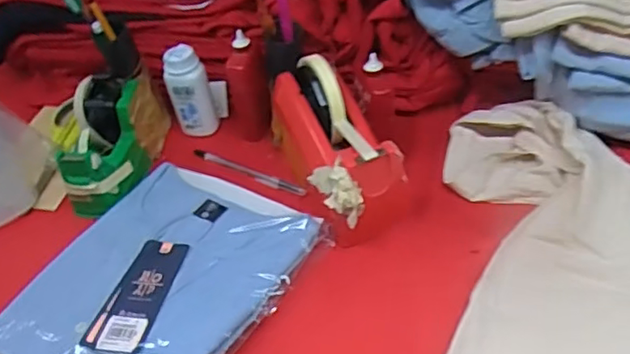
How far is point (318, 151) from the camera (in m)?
0.532
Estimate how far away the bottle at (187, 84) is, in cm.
66.2
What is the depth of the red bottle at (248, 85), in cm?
64.8
